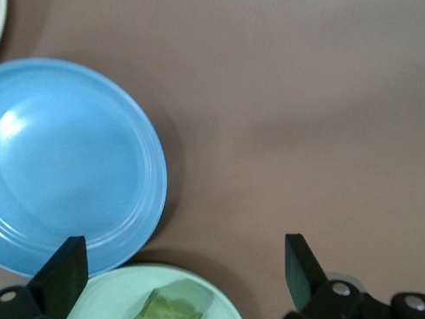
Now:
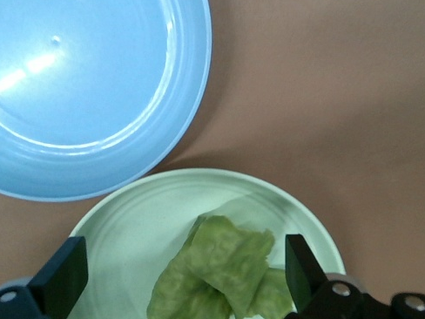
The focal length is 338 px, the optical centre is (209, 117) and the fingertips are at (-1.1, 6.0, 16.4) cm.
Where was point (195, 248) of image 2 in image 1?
out of view
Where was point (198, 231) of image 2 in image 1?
[149, 306]
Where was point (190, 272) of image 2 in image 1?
out of view
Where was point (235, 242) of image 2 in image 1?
out of view
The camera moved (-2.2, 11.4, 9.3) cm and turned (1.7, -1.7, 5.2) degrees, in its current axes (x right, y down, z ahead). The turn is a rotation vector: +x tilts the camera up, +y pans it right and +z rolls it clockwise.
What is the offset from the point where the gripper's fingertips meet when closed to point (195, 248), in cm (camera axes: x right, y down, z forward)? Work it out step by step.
Match in image 1: out of view, so can't triangulate
Estimated depth ≈ 19.9 cm
Right of the camera = (x − centre x) × depth / focal length = (195 − 209) × 19.9 / 338 = -0.8 cm
Down from the camera = (y − centre y) × depth / focal length = (248 − 117) × 19.9 / 338 = 7.7 cm
Offset = (right, down, depth) − fingertips = (-0.8, 7.7, 19.9) − (-1.1, 6.0, 16.4) = (0.3, 1.7, 3.5) cm
Between the fingers? no
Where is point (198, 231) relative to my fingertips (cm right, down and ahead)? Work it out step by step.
Match in image 1: (149, 306)
Lens distortion: small
Corrected for the turn = (149, 306) rotated by (-1.7, 1.7, -5.2) degrees = (176, 323)
Disparity in y = 323 − 231 = 92 px
Pixels from centre = 323 − 117 = 206 px
Depth = (focal length × move down − pixels from centre × move ahead) / disparity = (338 × 11.4 − 206 × 9.3) / 92 = (3853.2 − 1915.8) / 92 = 1937.4 / 92 = 21.1 cm
Right of the camera = (x − centre x) × depth / focal length = (198 − 209) × 21.1 / 338 = -0.7 cm
Down from the camera = (y − centre y) × depth / focal length = (231 − 117) × 21.1 / 338 = 7.1 cm
Offset = (right, down, depth) − fingertips = (-0.7, 7.1, 21.1) − (-1.1, 6.0, 16.4) = (0.4, 1.1, 4.7) cm
Between the fingers? no
